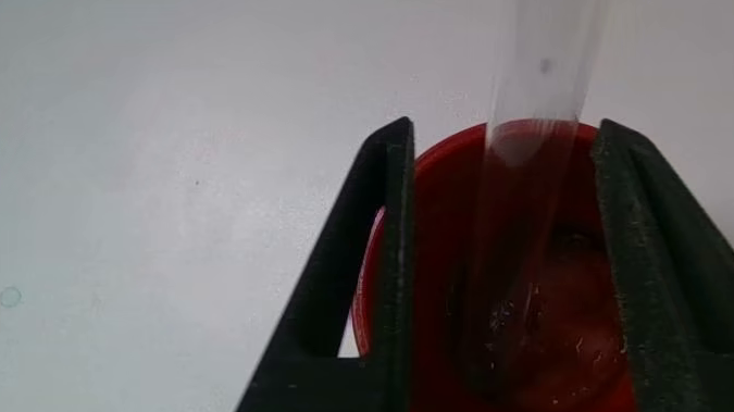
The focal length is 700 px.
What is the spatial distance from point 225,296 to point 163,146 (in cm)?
6.8

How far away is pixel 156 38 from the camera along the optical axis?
30.5 centimetres

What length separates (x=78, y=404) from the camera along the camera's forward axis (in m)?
0.279

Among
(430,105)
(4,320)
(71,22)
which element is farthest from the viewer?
(71,22)

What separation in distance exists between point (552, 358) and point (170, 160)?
0.167 m

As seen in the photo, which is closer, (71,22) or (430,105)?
(430,105)

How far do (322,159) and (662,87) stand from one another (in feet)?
0.431

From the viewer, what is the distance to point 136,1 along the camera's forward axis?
0.311 metres

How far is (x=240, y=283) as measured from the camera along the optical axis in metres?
0.272

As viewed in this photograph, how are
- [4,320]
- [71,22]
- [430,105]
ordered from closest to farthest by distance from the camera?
[430,105] → [4,320] → [71,22]

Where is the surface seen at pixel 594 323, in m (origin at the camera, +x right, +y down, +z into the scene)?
(0.076, 0.039, 0.231)

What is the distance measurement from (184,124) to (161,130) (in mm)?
10

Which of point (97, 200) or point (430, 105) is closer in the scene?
point (430, 105)

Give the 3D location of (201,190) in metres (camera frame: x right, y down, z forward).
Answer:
(-0.064, -0.006, 0.284)

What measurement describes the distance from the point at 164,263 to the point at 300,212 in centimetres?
5.7

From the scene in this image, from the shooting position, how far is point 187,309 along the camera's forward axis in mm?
276

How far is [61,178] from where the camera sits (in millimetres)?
301

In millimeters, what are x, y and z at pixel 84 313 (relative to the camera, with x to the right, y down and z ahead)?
(-108, 41, 286)

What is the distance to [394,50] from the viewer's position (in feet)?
0.908

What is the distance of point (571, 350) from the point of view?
0.757 feet

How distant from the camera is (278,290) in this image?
0.879 feet

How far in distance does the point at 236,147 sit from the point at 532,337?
0.136 metres

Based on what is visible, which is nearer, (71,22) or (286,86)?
(286,86)
